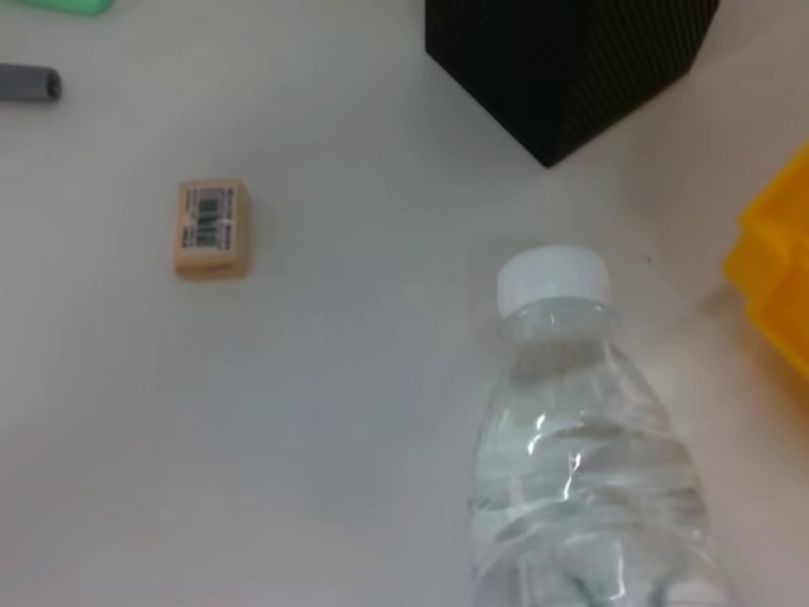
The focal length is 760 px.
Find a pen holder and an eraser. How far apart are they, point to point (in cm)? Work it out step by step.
Pen holder: at (569, 57), depth ~ 22.6 cm
Eraser: at (209, 226), depth ~ 25.0 cm
Difference in the image plane ~ 12.2 cm
Depth difference = 25.0 - 22.6 = 2.4 cm
Distance = sqrt(difference in the image plane**2 + depth difference**2) = sqrt(12.2**2 + 2.4**2) = 12.4 cm
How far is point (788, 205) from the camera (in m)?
0.19
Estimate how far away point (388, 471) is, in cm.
22.7
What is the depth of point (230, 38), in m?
0.30
